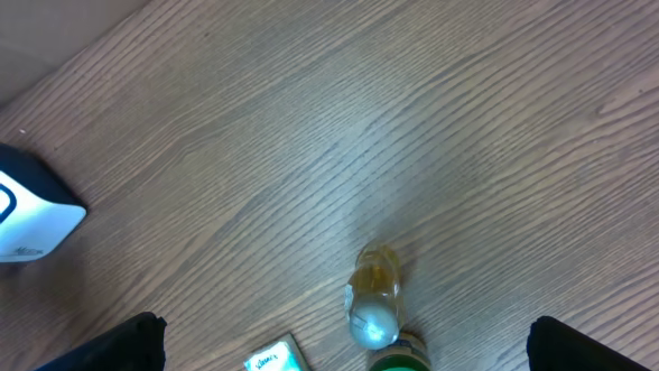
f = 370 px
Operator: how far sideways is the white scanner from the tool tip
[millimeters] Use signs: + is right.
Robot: -325
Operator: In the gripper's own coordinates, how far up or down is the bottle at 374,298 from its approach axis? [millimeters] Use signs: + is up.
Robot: -83
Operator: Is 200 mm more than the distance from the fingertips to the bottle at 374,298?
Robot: yes
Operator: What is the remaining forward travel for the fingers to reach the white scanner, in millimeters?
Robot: 259
